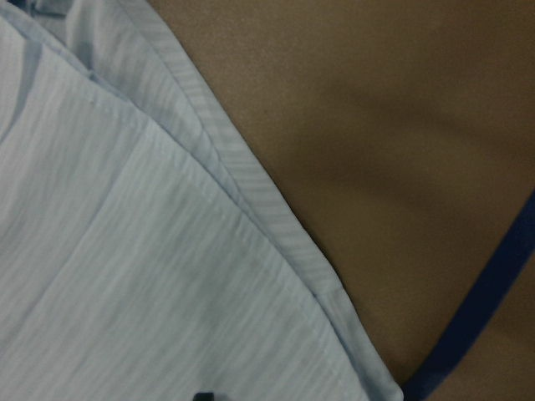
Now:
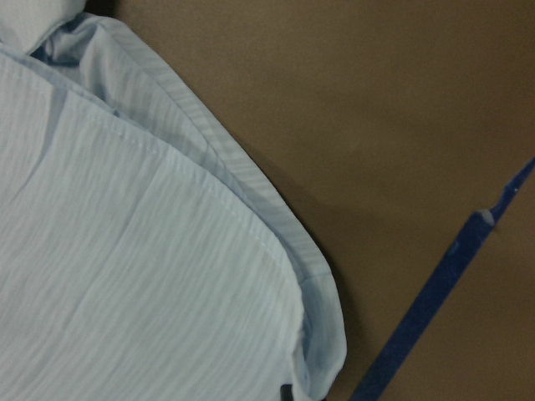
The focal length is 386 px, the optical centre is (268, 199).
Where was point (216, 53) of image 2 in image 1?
out of view
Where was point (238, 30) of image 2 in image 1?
out of view
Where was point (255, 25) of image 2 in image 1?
out of view
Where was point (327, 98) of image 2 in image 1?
out of view
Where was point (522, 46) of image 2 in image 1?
out of view
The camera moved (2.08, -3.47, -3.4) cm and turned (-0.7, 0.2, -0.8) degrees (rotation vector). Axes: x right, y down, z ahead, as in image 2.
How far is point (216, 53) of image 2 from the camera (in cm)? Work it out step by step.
Same point in image 1: out of view, so can't triangulate
Depth by eye ~ 17.3 cm
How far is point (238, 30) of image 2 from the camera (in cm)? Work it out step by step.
Same point in image 1: out of view, so can't triangulate
Depth by eye ~ 17.0 cm
